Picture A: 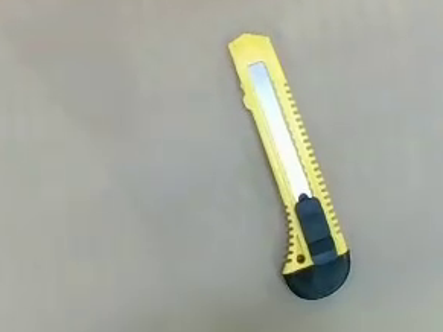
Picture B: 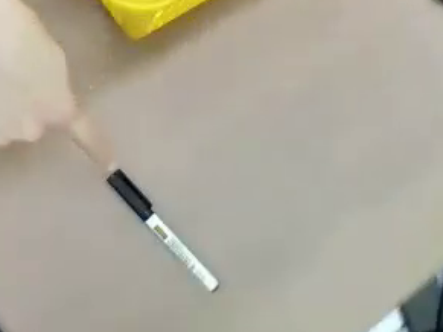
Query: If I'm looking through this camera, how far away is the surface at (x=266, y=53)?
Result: 20.5in.
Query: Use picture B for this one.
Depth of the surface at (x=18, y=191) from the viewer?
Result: 18.2in.
